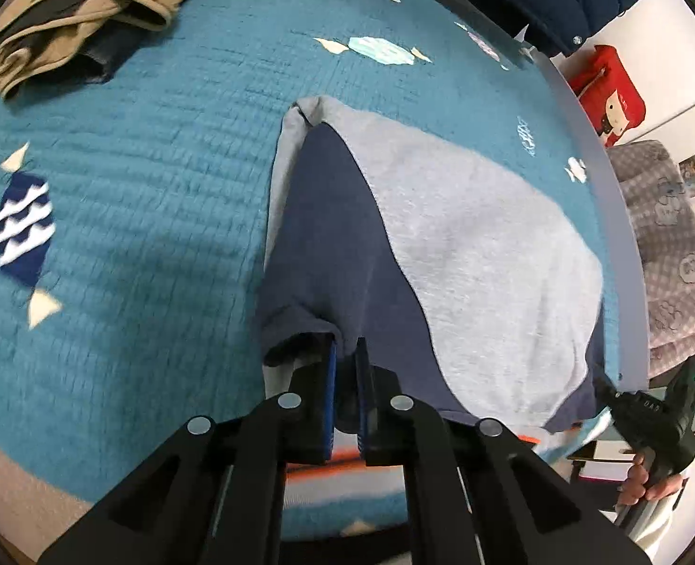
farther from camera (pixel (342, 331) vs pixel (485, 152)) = pixel (485, 152)
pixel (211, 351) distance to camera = 145 millimetres
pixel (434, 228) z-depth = 217 millimetres
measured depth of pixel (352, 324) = 152 millimetres
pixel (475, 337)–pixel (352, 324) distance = 114 millimetres
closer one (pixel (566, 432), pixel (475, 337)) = pixel (475, 337)
